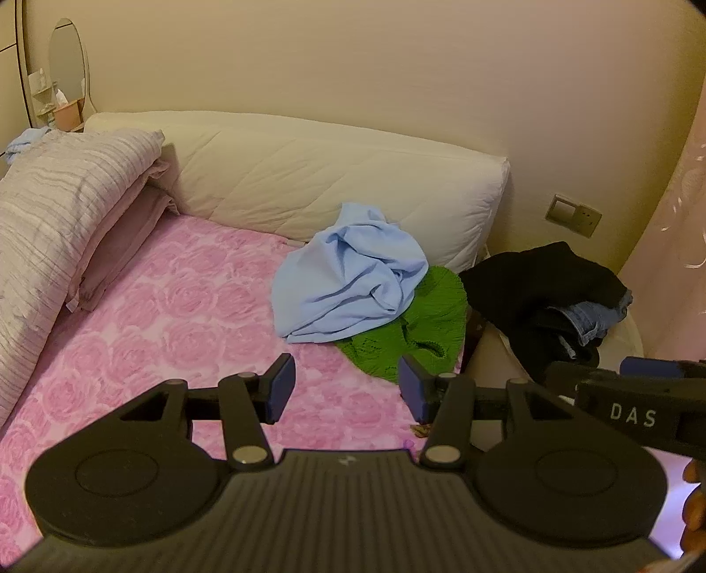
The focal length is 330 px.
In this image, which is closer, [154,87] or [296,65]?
[296,65]

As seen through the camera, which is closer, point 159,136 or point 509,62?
point 509,62

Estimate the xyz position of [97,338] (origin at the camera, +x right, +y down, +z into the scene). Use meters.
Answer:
(-0.571, 0.126, 0.581)

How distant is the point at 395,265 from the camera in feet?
1.899

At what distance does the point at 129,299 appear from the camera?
66.5cm

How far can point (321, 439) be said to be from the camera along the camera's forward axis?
49.0 cm

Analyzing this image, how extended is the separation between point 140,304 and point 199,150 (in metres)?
0.429

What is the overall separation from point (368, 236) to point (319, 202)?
0.645 ft

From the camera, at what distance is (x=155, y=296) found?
677 mm

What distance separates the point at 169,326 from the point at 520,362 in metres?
0.719

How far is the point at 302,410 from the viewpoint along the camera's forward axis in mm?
526

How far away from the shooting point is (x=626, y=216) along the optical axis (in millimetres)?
699

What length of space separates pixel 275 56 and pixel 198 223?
0.514m

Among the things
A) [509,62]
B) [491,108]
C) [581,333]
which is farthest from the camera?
[491,108]

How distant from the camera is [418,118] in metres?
0.739

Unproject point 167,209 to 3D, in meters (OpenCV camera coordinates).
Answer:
(-0.551, -0.225, 0.879)

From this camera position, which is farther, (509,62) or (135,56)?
(135,56)

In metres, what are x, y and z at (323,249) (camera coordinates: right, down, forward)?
(-0.043, -0.059, 0.575)

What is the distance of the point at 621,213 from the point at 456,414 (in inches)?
40.35

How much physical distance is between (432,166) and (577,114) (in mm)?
427

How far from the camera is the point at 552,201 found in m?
0.769

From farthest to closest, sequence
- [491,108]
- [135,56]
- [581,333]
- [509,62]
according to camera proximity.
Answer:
1. [135,56]
2. [491,108]
3. [509,62]
4. [581,333]

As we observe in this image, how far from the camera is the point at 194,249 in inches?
31.12
